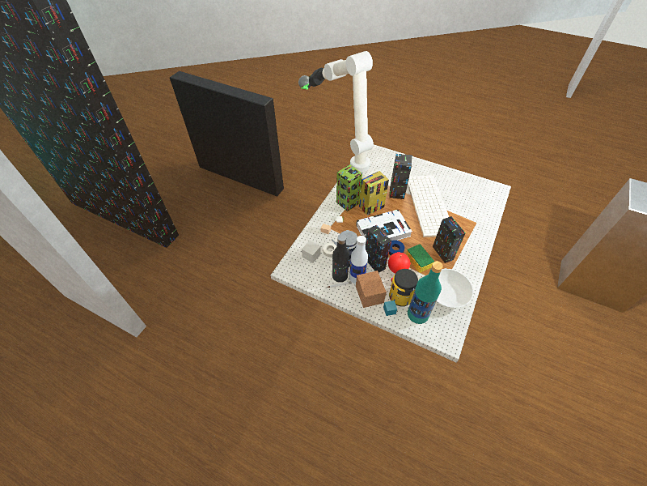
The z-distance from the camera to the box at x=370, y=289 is 1.3 meters.
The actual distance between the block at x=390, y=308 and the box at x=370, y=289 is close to 0.1 meters.
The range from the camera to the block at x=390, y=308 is 1.3 meters.
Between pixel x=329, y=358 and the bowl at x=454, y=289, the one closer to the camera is the bowl at x=454, y=289.
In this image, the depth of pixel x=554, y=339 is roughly 2.1 meters.
